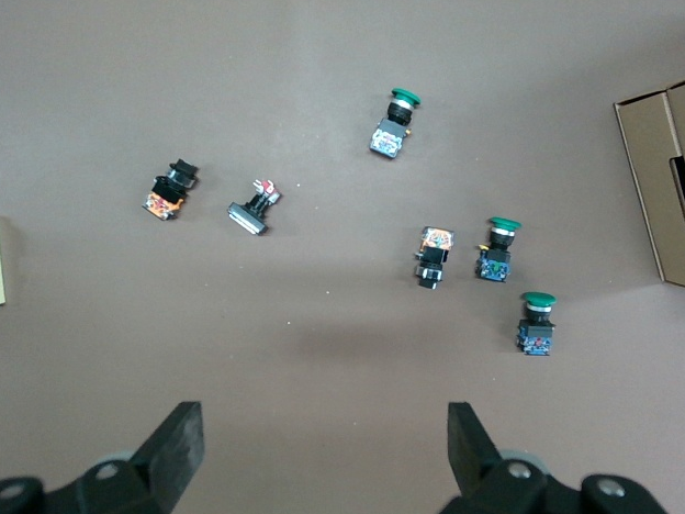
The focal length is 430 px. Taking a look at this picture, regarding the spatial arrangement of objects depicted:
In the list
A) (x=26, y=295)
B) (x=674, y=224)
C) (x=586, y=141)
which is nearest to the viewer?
(x=674, y=224)

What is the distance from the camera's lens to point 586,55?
51.6 cm

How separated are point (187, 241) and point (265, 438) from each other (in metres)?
0.29

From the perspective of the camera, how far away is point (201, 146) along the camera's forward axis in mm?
543

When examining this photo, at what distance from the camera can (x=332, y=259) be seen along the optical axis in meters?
0.56

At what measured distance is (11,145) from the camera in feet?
1.80

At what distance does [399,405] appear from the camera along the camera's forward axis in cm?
58.2

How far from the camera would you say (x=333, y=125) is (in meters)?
0.54

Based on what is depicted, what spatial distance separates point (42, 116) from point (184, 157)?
0.622ft

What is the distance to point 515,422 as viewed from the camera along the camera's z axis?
0.58 m

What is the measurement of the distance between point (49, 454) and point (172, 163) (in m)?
0.46

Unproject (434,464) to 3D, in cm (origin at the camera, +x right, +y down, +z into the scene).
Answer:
(12.9, 29.2, 59.2)

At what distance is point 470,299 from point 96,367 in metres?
0.52

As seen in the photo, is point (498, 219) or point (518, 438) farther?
point (518, 438)

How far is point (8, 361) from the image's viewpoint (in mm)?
588

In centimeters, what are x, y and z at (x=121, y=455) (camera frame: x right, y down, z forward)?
(-31.6, 28.3, 60.3)

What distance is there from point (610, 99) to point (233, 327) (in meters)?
0.56

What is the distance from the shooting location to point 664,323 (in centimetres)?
55.8

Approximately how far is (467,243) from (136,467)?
0.49 metres

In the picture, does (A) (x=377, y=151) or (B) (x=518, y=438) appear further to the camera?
(B) (x=518, y=438)

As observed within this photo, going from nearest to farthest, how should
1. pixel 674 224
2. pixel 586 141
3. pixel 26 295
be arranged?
pixel 674 224
pixel 586 141
pixel 26 295

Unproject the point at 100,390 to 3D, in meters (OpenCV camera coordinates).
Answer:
(-0.338, 0.186, 0.590)

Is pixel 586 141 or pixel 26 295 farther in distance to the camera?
pixel 26 295
